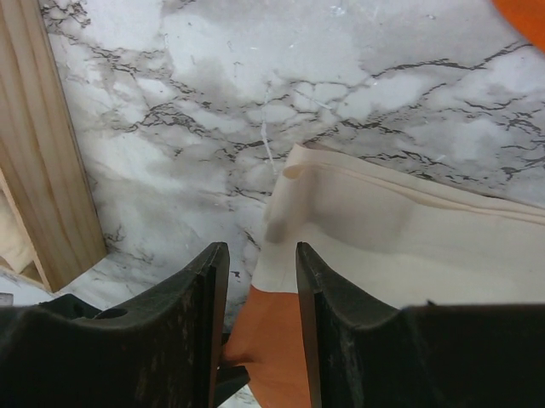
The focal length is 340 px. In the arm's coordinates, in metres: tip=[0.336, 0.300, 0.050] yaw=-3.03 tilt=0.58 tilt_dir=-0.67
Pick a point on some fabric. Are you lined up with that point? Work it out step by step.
Fabric: pixel (524, 14)
Spot straight below the gripper: (284, 224)
Offset right in the image ≈ 0.079 m
Offset up in the image ≈ 0.089 m
Image right, in the arm's axes = (cos(yaw), sin(yaw)) = (cos(-3.03), sin(-3.03)) = (-0.994, -0.111)
Image up, in the arm's axes = (-sin(yaw), cos(yaw)) = (0.111, -0.994)
Move = offset right × image right + offset up × image up = 0.079 × (-0.994, -0.111) + 0.089 × (0.111, -0.994) = (-0.069, -0.097) m
Target = tip + move = (0.336, 0.300) + (-0.069, -0.097) = (0.267, 0.203) m
Distance to move = √((-0.069)² + (-0.097)²) = 0.119 m
Lined up (within 0.02 m)? 0.119 ≥ 0.02, so no
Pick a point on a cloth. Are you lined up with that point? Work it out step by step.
Cloth: pixel (417, 241)
Spot straight below the gripper: (284, 224)
Offset right in the image ≈ 0.062 m
Offset up in the image ≈ -0.001 m
Image right, in the arm's axes = (cos(yaw), sin(yaw)) = (cos(-3.03), sin(-3.03)) = (-0.994, -0.111)
Image up, in the arm's axes = (-sin(yaw), cos(yaw)) = (0.111, -0.994)
Move = offset right × image right + offset up × image up = 0.062 × (-0.994, -0.111) + (-0.001) × (0.111, -0.994) = (-0.062, -0.006) m
Target = tip + move = (0.336, 0.300) + (-0.062, -0.006) = (0.274, 0.294) m
Distance to move = √((-0.062)² + (-0.006)²) = 0.062 m
Lined up (within 0.02 m)? 0.062 ≥ 0.02, so no
